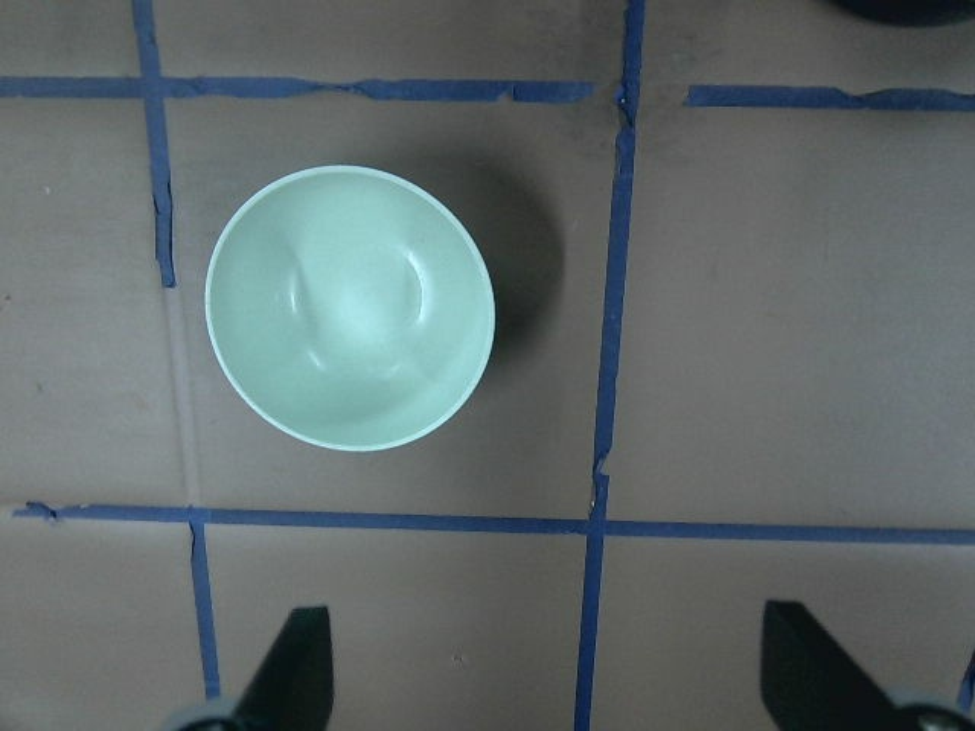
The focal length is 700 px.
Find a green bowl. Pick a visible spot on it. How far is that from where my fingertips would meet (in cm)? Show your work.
Where the fingertips would meet: pixel (544, 625), depth ≈ 16.0 cm
Green bowl: pixel (349, 305), depth ≈ 37.9 cm
Ahead = object depth − fingertip depth = 37.9 − 16.0 = 21.9 cm
Right of the fingertips ≈ -9.0 cm
Down from the fingertips ≈ -9.0 cm
Distance = √(ahead² + right² + down²) = √(21.9² + (-9.0)² + (-9.0)²) = 25.3 cm
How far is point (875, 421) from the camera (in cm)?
39.2
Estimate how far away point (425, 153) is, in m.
0.359
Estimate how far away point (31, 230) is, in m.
0.376
